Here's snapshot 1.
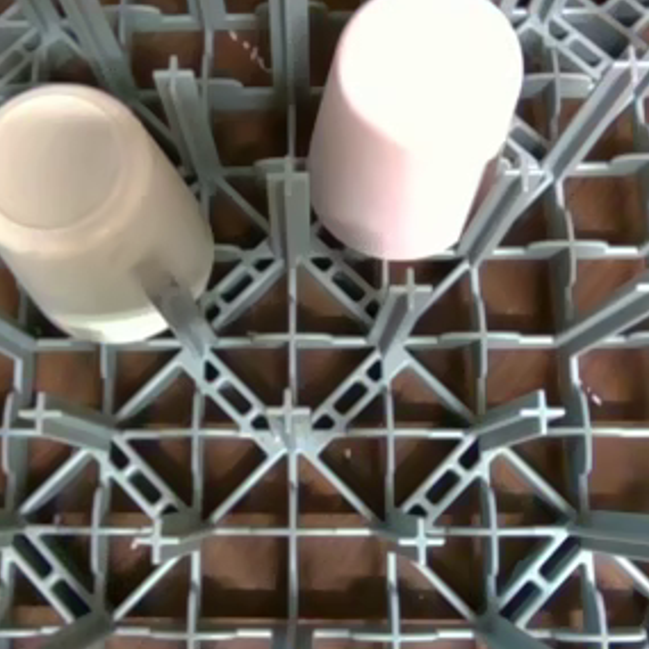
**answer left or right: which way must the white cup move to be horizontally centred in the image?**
right

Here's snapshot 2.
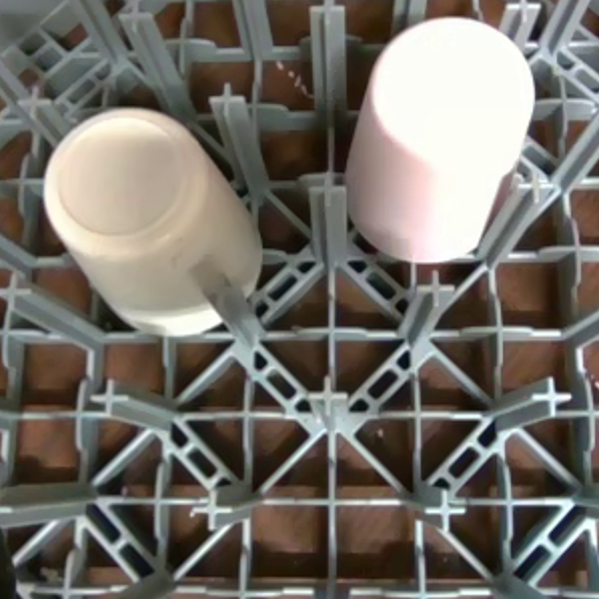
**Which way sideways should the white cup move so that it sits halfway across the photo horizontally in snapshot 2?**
right

